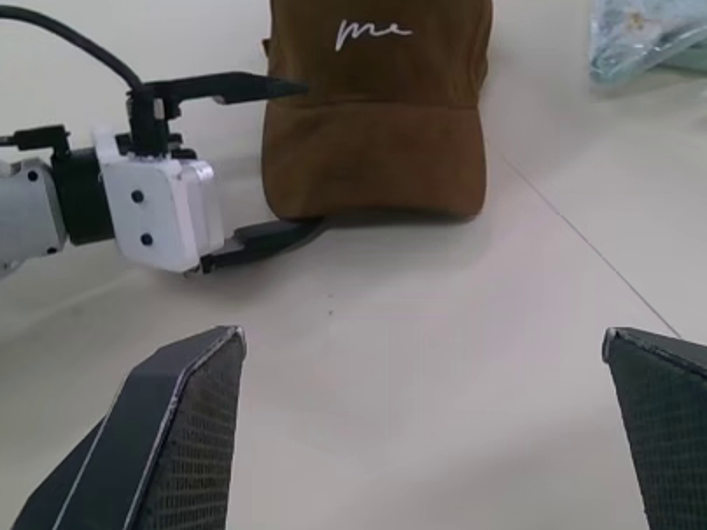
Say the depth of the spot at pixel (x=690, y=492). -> Approximately 7.8 cm.
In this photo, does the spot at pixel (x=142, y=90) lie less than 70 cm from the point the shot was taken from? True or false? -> True.
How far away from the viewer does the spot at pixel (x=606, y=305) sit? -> Approximately 38.2 cm.
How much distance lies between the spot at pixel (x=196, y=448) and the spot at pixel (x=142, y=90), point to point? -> Approximately 27.5 cm.
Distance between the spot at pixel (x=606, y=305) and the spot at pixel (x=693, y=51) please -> Approximately 25.2 cm.
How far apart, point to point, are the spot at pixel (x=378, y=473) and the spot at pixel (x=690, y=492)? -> Approximately 24.1 cm.
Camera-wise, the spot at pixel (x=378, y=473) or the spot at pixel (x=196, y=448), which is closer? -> The spot at pixel (x=196, y=448).
